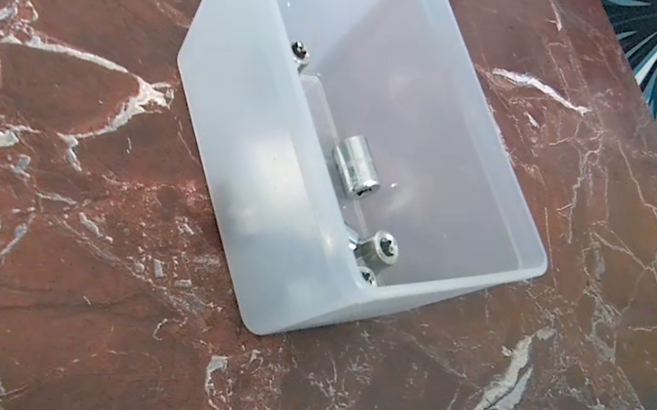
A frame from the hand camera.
[INFO] farther target (the point at column 367, row 2, the point at column 129, row 166): the point at column 367, row 2
[INFO] estimated depth of the point at column 397, row 47: 30.0 cm
[INFO] the point at column 444, row 32 ↔ the point at column 397, row 47 distance: 2.4 cm
[INFO] the point at column 273, row 84 depth (from camera): 20.3 cm
[INFO] nearer the camera, the point at column 533, row 384 or the point at column 444, row 32: the point at column 444, row 32
[INFO] distance from camera to the point at column 292, row 159: 19.6 cm
[INFO] the point at column 273, row 84 to the point at column 129, row 166 straight line: 6.8 cm
